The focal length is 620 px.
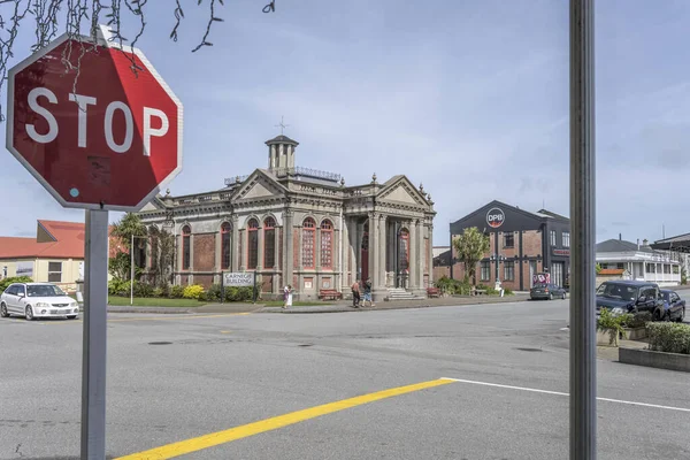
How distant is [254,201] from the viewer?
128 feet

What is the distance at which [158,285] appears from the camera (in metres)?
45.8

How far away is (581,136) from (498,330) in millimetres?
18753

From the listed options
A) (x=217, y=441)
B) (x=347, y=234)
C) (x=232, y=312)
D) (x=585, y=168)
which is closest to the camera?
(x=585, y=168)

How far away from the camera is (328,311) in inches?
1243

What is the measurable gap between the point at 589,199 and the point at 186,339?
46.4 feet

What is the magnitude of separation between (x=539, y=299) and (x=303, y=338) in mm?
35946

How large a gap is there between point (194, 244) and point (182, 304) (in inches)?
377

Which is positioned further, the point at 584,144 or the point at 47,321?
the point at 47,321

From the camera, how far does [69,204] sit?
226 centimetres

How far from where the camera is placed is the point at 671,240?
22641mm

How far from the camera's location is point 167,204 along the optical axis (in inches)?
1797

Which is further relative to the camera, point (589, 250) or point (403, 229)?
point (403, 229)

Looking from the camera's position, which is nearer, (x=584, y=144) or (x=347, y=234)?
(x=584, y=144)

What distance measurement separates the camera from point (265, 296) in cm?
3800

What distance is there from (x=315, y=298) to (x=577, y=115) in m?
36.0

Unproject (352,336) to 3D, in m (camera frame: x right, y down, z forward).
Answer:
(0.20, 2.91, 17.06)

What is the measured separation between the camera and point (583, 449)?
2430 millimetres

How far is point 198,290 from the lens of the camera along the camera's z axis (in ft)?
132

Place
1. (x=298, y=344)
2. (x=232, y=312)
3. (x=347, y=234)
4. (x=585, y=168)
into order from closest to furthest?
1. (x=585, y=168)
2. (x=298, y=344)
3. (x=232, y=312)
4. (x=347, y=234)

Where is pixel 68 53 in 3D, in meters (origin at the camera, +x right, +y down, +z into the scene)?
(-1.06, -0.68, 2.38)

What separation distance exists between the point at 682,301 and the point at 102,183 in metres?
29.2

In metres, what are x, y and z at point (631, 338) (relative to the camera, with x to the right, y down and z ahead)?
(8.19, 3.10, 17.78)
